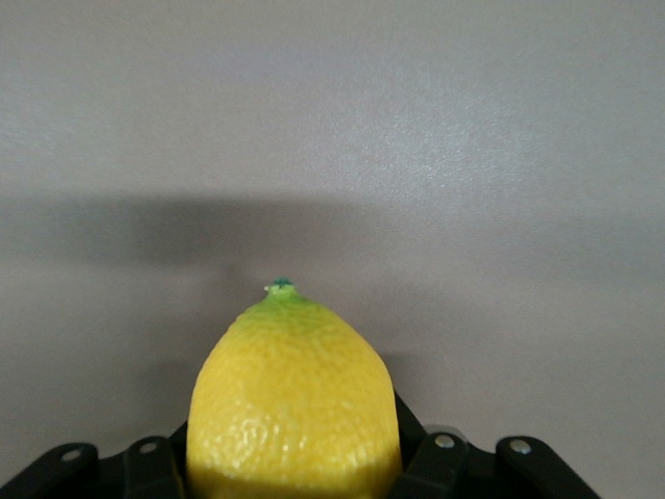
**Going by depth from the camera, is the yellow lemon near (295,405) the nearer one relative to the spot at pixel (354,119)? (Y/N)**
Y

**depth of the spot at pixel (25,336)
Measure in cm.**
Its depth is about 18.0 centimetres.

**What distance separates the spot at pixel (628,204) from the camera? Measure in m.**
It's roughly 0.177 metres from the lens.

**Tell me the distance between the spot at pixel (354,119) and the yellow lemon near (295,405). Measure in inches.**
Around 4.7 inches.

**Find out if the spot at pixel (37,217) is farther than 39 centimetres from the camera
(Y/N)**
N

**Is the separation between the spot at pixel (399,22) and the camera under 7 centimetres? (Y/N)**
N

